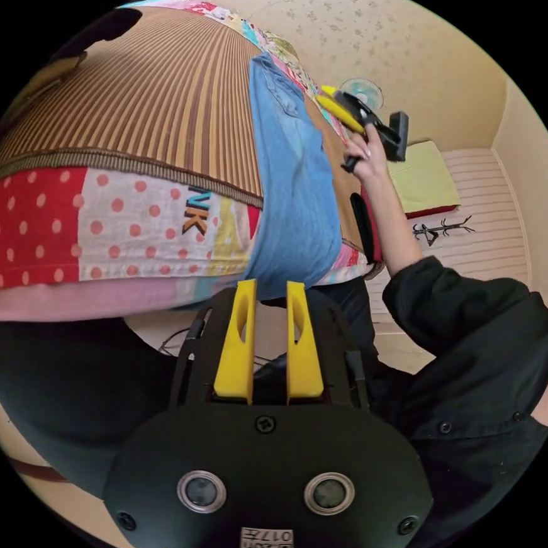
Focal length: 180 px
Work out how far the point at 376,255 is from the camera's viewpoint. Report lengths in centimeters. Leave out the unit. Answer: 80.1
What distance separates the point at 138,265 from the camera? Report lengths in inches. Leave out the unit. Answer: 5.0
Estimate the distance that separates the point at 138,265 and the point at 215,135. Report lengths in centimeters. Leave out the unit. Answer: 17.4
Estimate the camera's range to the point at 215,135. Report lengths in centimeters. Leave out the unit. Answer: 17.3
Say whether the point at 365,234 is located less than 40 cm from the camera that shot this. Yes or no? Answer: No.
